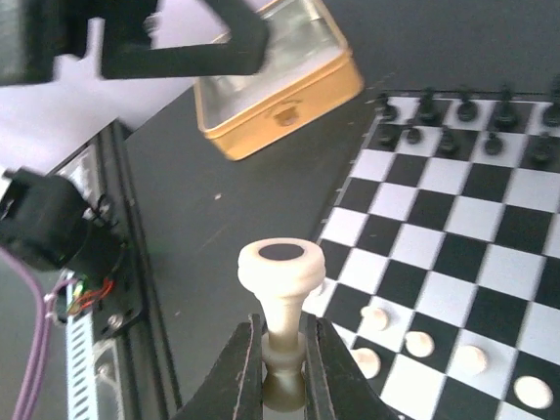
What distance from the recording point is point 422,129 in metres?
0.34

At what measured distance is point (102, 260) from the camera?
1.394ft

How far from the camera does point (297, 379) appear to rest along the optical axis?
8.8 cm

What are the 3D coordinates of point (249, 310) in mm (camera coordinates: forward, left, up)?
(350, 28, -91)

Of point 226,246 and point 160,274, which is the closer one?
point 226,246

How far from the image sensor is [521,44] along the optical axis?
14.03 inches

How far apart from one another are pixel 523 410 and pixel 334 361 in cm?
21.3

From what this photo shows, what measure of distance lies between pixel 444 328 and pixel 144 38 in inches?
9.58

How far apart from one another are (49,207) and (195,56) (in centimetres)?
30.6

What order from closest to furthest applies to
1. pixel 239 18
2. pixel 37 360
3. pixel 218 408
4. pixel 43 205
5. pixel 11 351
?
pixel 218 408 < pixel 239 18 < pixel 43 205 < pixel 37 360 < pixel 11 351

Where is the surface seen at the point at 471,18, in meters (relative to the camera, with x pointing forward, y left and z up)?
(0.402, -0.202, 0.203)

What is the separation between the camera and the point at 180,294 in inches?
15.69

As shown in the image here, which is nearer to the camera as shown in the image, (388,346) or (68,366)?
(388,346)

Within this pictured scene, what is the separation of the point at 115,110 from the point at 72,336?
0.39 m

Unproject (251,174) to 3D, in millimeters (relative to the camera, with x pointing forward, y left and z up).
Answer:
(439, 33, 41)

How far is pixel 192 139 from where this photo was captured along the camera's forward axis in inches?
21.05

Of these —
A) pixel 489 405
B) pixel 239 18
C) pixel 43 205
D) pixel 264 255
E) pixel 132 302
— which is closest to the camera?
pixel 264 255

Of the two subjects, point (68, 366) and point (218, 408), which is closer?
point (218, 408)

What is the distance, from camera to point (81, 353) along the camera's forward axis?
1.386 ft

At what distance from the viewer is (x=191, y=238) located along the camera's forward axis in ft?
1.42

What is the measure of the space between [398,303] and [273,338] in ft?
0.70

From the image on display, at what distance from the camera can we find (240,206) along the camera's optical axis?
0.42 m

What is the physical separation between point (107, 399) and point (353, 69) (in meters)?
0.42
